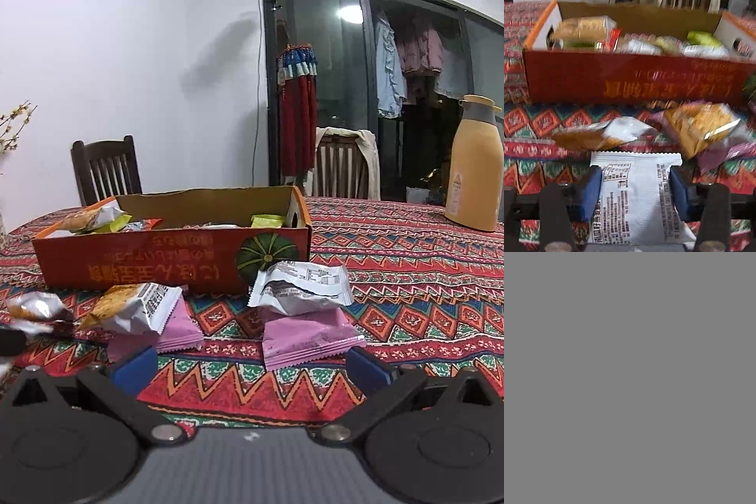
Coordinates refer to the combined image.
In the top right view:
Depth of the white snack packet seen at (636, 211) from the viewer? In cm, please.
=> Roughly 12.9 centimeters
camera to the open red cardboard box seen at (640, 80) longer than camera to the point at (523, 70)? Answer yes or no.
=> No
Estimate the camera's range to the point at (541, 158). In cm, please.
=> Roughly 23.0 centimeters
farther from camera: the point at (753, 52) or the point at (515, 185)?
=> The point at (753, 52)
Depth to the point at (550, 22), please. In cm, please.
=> Roughly 36.0 centimeters
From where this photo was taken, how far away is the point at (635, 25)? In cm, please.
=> Roughly 46.1 centimeters
